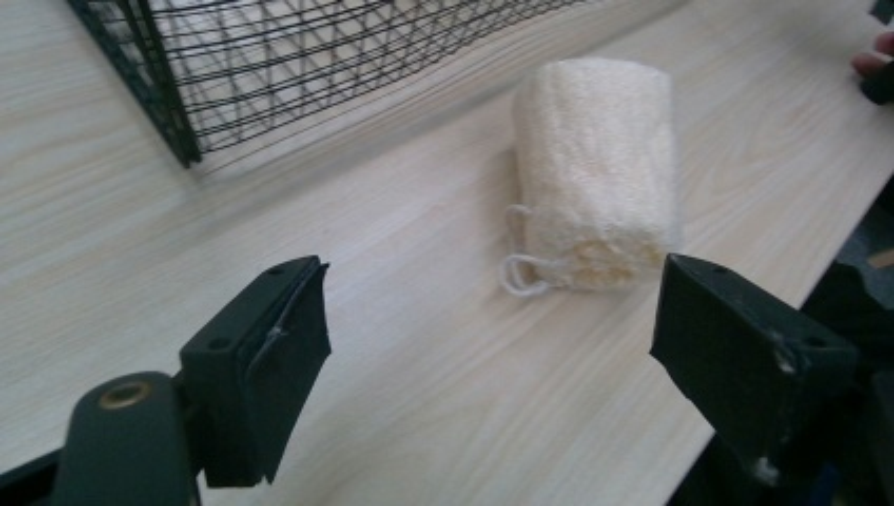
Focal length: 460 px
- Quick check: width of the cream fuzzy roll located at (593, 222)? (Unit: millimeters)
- 56 mm
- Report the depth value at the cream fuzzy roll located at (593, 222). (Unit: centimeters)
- 15.2 cm
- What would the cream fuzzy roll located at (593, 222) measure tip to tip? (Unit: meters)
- 0.088 m
